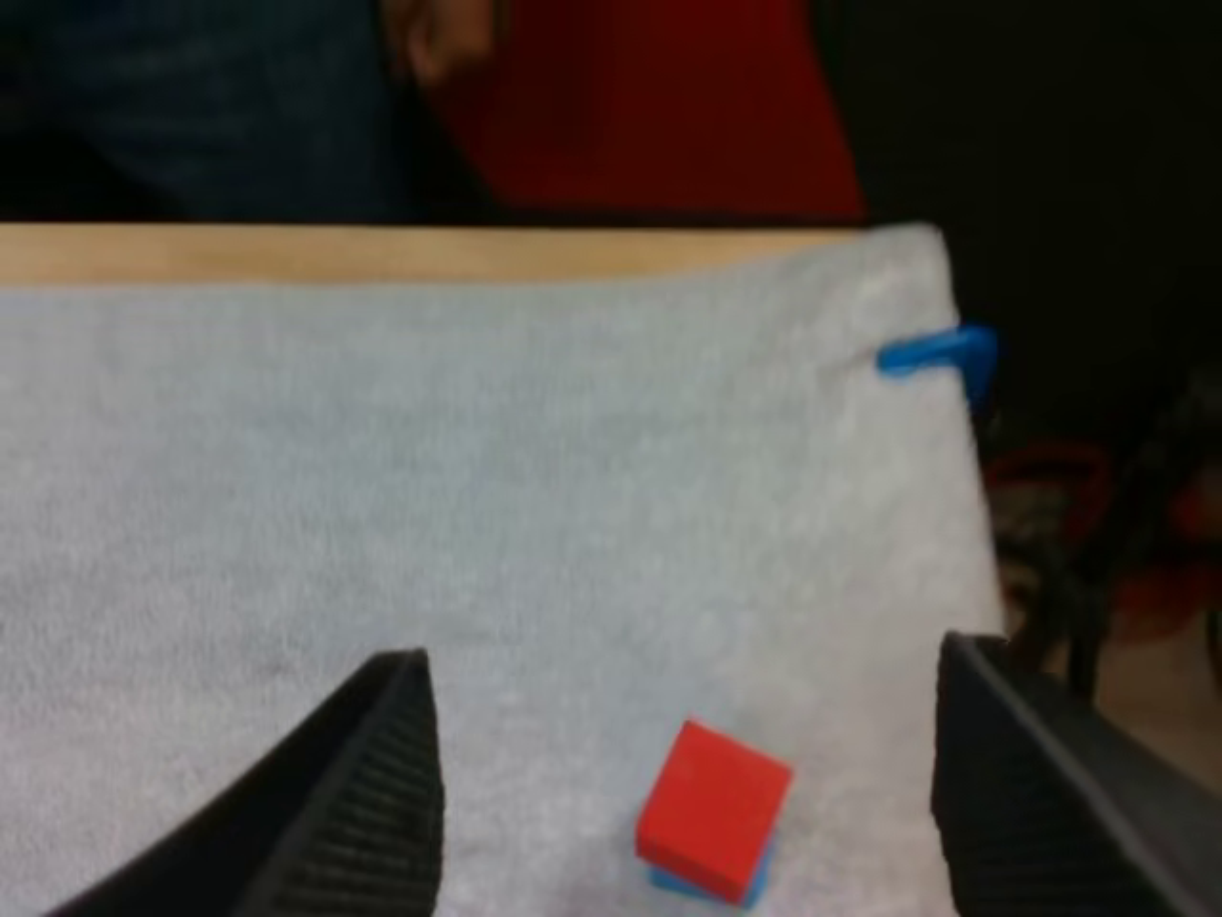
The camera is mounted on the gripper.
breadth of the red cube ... 4 centimetres
